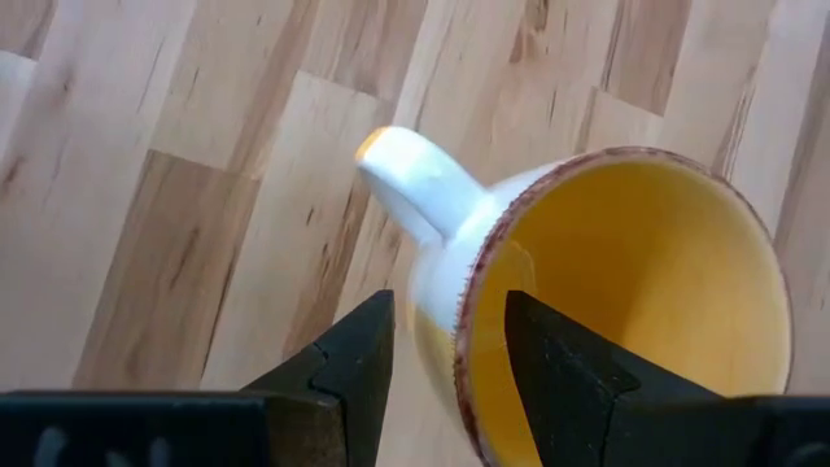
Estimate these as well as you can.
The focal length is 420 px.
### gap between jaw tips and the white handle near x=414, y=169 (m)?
about 0.038 m

